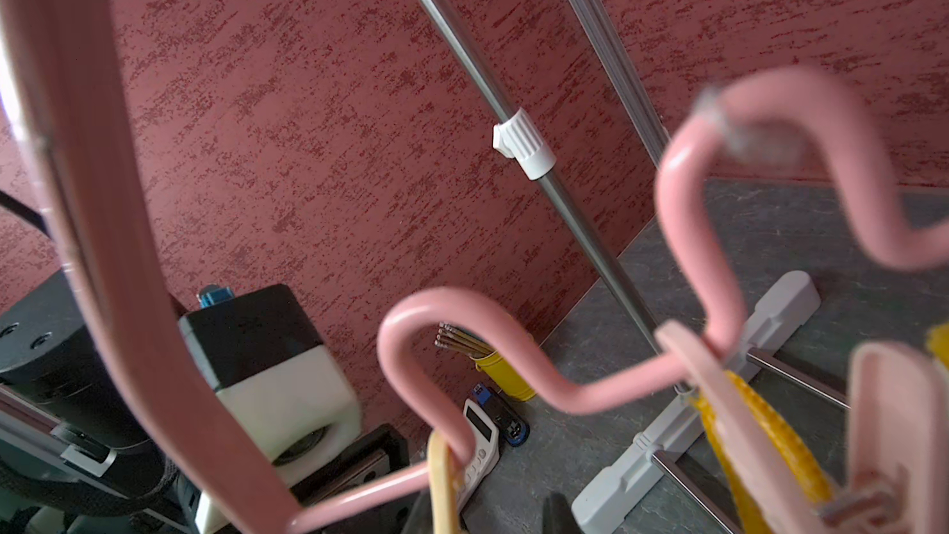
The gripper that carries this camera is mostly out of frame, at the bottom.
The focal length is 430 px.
Input: How long is a straight line from the fingertips to the white plastic clip at <516, 136>?
Output: roughly 30.3 cm
